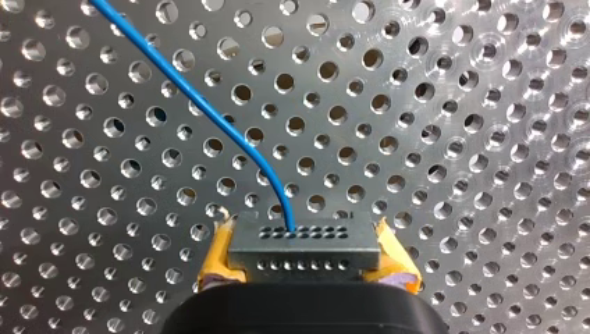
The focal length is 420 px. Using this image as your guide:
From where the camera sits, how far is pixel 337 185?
0.204 metres

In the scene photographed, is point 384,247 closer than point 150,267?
Yes

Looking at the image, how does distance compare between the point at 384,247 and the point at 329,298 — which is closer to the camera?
the point at 329,298

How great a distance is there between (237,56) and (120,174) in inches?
3.10

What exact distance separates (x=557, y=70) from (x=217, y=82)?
0.503 ft

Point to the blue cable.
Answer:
[209,105]

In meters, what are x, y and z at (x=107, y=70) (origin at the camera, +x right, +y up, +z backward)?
(-0.082, 0.047, -0.183)

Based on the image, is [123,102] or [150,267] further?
[150,267]

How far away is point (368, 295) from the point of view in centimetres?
8.6

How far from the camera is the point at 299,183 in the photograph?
0.667 feet

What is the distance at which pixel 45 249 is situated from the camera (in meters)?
0.210

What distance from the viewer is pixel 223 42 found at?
0.185 m

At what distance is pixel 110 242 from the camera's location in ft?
0.689

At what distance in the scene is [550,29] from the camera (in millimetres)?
185

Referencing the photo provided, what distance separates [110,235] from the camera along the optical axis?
20.9cm

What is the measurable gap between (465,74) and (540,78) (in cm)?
3.3

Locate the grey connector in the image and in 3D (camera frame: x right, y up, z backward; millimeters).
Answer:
(304, 241), at (2, -18, -122)

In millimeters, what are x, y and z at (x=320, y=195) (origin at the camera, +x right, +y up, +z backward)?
(12, -8, -205)

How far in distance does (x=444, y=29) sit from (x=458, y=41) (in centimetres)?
1.1
